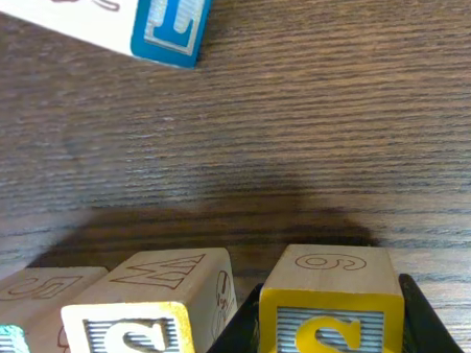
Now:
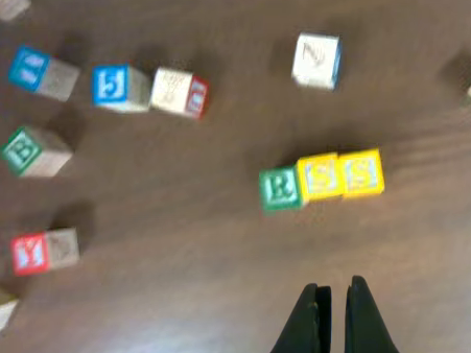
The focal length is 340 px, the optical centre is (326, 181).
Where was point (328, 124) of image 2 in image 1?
[169, 168]
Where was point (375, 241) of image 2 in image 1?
out of view
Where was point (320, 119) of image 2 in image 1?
[147, 150]
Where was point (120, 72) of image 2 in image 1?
out of view
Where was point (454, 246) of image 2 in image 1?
out of view
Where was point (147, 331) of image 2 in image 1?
out of view
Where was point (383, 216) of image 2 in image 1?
out of view
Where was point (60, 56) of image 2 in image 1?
out of view
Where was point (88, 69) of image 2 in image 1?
out of view
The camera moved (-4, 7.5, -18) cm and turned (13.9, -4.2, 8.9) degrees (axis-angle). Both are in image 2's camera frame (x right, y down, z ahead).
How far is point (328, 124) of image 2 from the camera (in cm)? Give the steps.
Same point in image 1: (169, 168)
Lens distortion: small
Without the rotation = (169, 168) rotated by (-13.9, 4.2, -8.9) degrees = (201, 273)
Disparity in y = 273 - 124 = 149 px
Pixels from centre = 273 - 181 = 92 px
Depth = (focal length * move down - pixels from centre * move ahead) / disparity = (340 * 7.5 - 92 * (-18)) / 149 = (2550 - (-1656)) / 149 = 4206 / 149 = 28.2 cm
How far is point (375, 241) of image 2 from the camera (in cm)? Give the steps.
Same point in image 1: out of view, so can't triangulate
Depth ~ 27.7 cm
